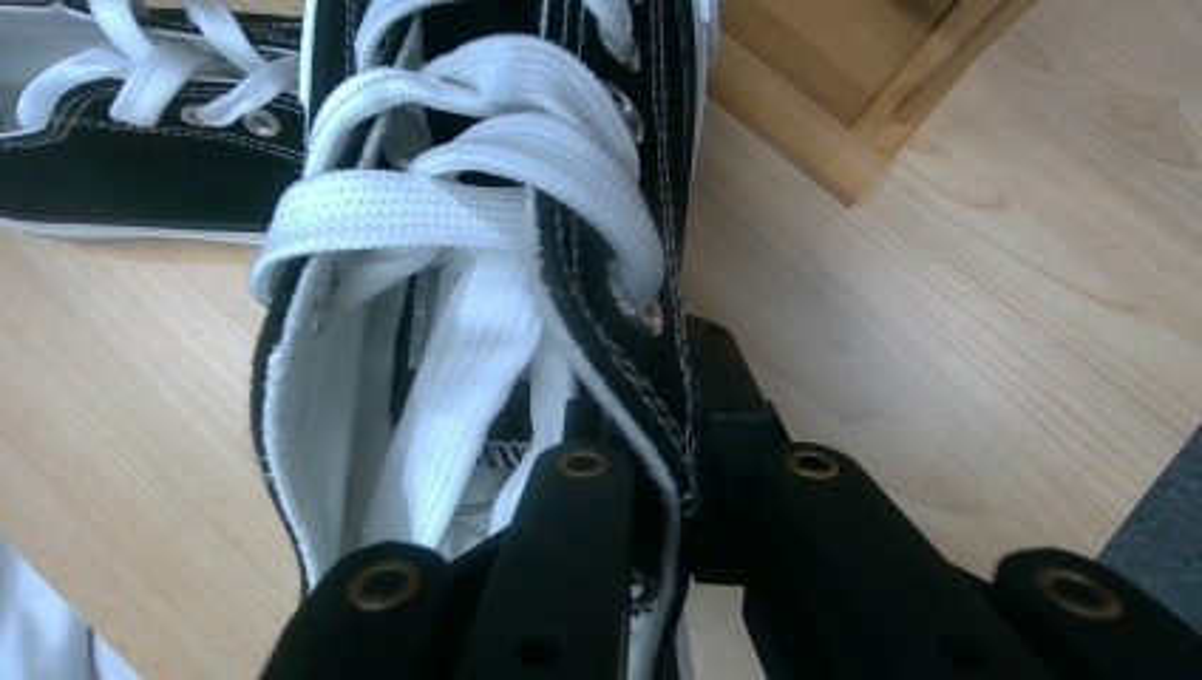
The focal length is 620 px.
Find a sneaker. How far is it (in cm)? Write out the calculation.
Location: (548, 80)
Opposite edges: (268, 324), (685, 339)
Apparent span = √((685 − 268)² + (339 − 324)²) = 417 px
Physical span ≈ 5.8 cm
Distance from the camera = focal length × physical span / apparent span = 620 × 5.8 / 417 = 8.6 cm
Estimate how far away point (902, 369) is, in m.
0.236
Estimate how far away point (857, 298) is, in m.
0.238
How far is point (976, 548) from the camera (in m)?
0.229
